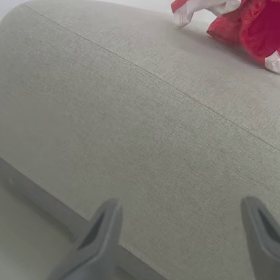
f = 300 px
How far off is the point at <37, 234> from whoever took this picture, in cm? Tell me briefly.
The depth is 54 cm.

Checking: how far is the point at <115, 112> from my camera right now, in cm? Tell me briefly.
Looks like 35 cm.

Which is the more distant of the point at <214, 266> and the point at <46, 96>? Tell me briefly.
Looks like the point at <46, 96>.

